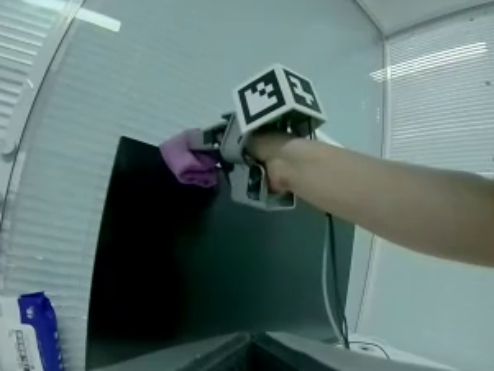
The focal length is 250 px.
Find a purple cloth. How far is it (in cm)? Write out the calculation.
Position in the image: (196, 168)
Edge pixels: (176, 137), (205, 187)
Apparent size = √((205 - 176)² + (187 - 137)²) = 58 px
Physical size ≈ 9.1 cm
Depth = focal length × physical size / apparent size = 250 × 9.1 / 58 = 39.2 cm
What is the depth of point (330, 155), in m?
0.245
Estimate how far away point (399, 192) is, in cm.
20.9
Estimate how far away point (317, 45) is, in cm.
82.8
